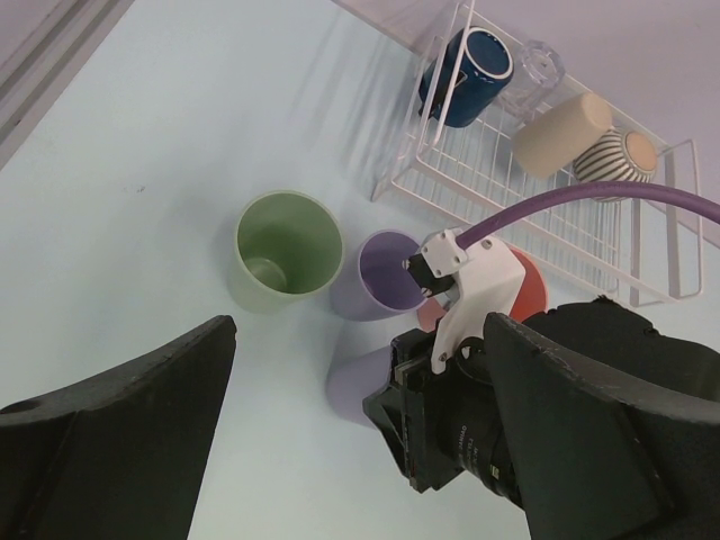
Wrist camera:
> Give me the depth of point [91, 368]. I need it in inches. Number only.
14.4
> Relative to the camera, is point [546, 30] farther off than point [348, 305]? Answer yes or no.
yes
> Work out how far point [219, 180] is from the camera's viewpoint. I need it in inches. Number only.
18.1
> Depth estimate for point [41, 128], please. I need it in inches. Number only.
15.9
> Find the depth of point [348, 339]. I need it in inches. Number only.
18.4
